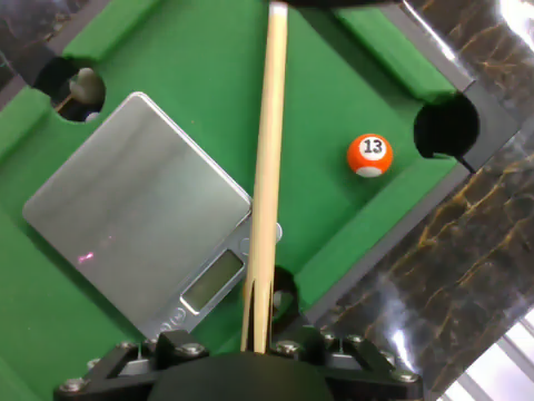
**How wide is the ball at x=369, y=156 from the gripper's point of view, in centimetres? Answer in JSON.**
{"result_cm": 2.5}

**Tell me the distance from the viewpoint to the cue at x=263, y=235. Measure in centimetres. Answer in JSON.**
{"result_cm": 28.9}

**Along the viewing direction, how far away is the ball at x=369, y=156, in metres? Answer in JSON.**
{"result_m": 0.289}

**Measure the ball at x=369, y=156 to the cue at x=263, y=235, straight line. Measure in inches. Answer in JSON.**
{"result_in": 3.0}

